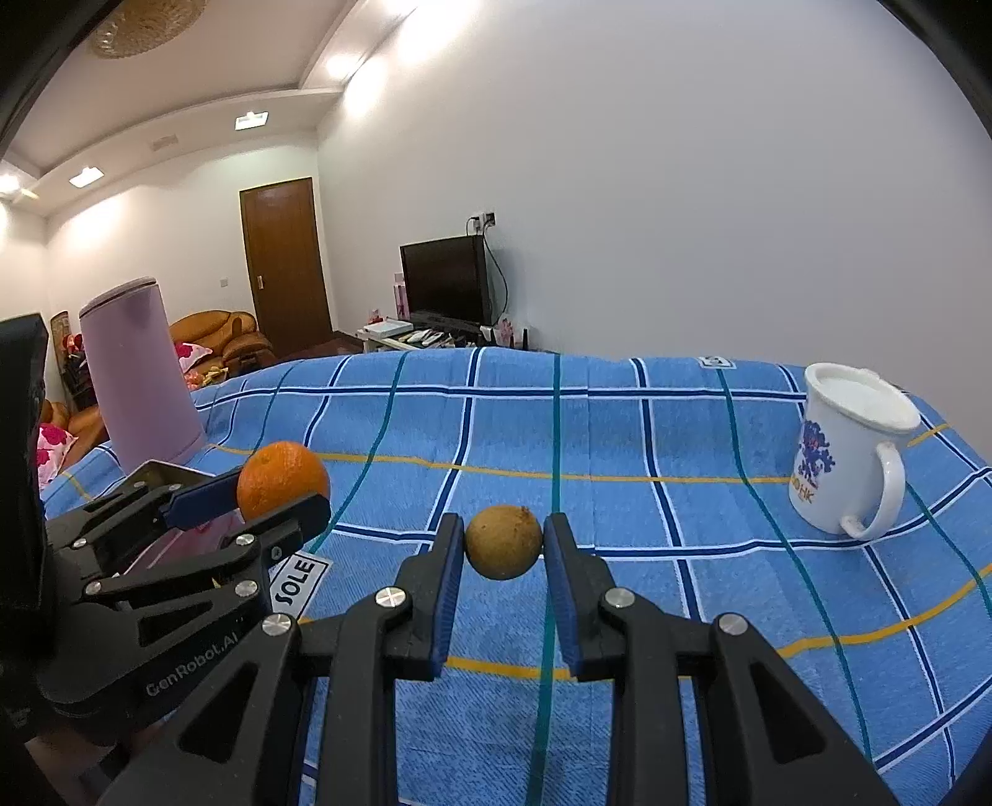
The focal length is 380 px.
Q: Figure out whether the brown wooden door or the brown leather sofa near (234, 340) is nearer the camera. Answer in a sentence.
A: The brown leather sofa is closer to the camera.
